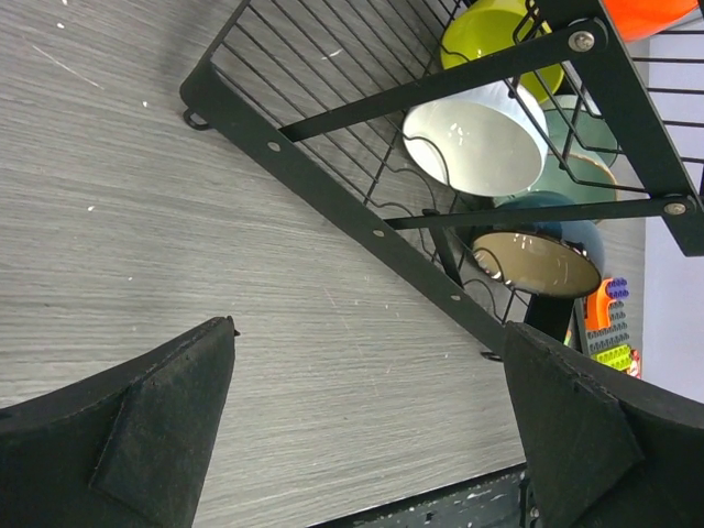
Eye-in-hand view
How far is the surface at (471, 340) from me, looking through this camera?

0.491 m

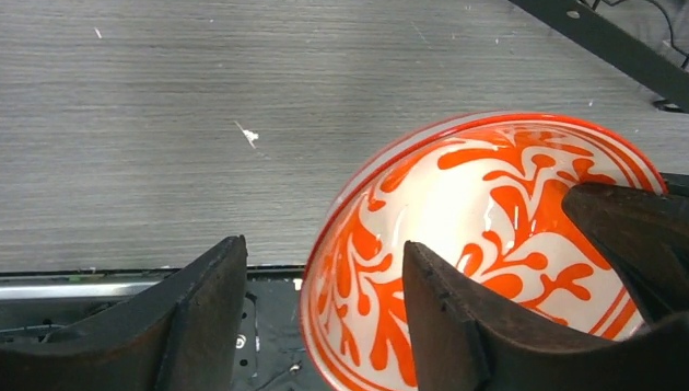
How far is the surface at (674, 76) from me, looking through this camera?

0.319 m

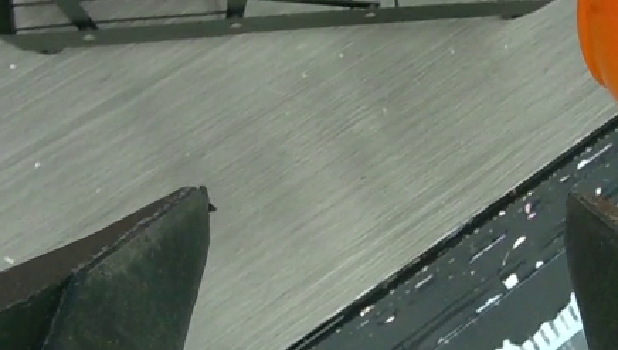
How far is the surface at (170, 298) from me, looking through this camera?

0.130 m

